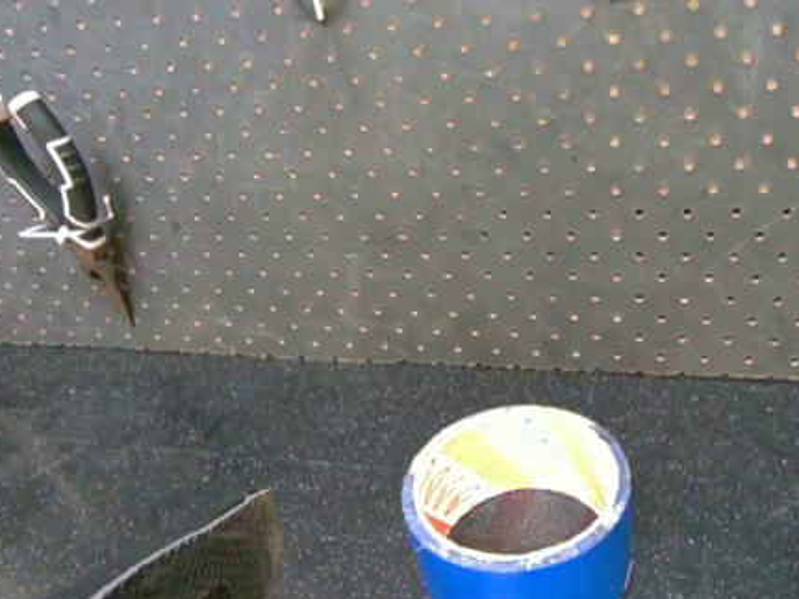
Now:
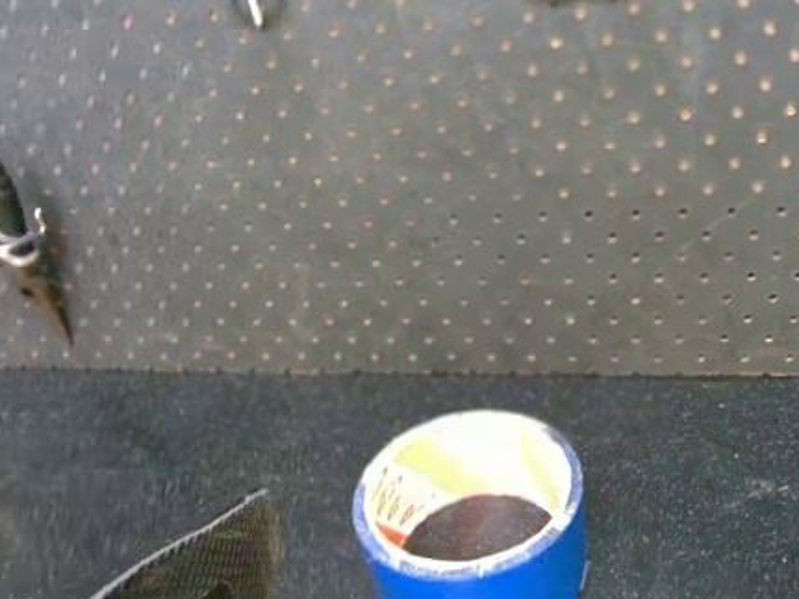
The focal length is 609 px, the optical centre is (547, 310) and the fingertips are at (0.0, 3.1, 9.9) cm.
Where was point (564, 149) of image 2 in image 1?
[618, 145]
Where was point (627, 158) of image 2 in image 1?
[681, 156]
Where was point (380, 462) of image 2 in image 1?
[429, 452]
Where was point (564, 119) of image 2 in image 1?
[619, 115]
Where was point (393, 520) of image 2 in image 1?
[438, 510]
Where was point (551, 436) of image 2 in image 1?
[598, 434]
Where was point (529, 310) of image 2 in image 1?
[575, 307]
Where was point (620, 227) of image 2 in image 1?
[670, 225]
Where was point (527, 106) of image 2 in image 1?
[582, 101]
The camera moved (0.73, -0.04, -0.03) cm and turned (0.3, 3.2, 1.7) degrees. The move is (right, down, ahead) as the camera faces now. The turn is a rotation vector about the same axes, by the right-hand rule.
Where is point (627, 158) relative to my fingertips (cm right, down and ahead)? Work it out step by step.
Same point in image 1: (681, 156)
Lens distortion: small
With the camera's turn undone = (681, 156) rotated by (-0.3, -3.2, -1.7) degrees = (641, 158)
Parallax in x = 641 − 627 = 14 px
Pixels from centre = 641 − 547 = 94 px
Depth = (focal length × move right − pixels from centre × move ahead) ÷ parallax = (609 × 0.73 − 94 × (-0.03)) ÷ 14 = (444.57 − (-2.82)) ÷ 14 = 447.39 ÷ 14 = 32.0 cm
Right of the camera = (x − centre x) × depth ÷ focal length = (627 − 547) × 32.0 ÷ 609 = 4.2 cm
Down from the camera = (y − centre y) × depth ÷ focal length = (158 − 310) × 32.0 ÷ 609 = -8.0 cm
From the fingertips = (right, down, depth) − fingertips = (4.2, -8.0, 32.0) − (0.0, 3.1, 9.9) = (4.2, -11.1, 22.1) cm
If I closed now, would that point be between the fingertips? no
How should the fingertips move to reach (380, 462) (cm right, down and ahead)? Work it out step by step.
Same point in image 1: (429, 452)
Lens distortion: small
With the camera's turn undone = (429, 452) rotated by (-0.3, -3.2, -1.7) degrees = (398, 461)
Parallax in x = 398 − 380 = 18 px
Pixels from centre = 398 − 547 = -149 px
Depth = (focal length × move right − pixels from centre × move ahead) ÷ parallax = (609 × 0.73 − (-149) × (-0.03)) ÷ 18 = (444.57 − 4.47) ÷ 18 = 440.1 ÷ 18 = 24.5 cm
Right of the camera = (x − centre x) × depth ÷ focal length = (380 − 547) × 24.5 ÷ 609 = -6.7 cm
Down from the camera = (y − centre y) × depth ÷ focal length = (462 − 310) × 24.5 ÷ 609 = 6.1 cm
From the fingertips = (right, down, depth) − fingertips = (-6.7, 6.1, 24.5) − (0.0, 3.1, 9.9) = (-6.7, 3.0, 14.6) cm
If I closed now, would that point be between the fingertips? no
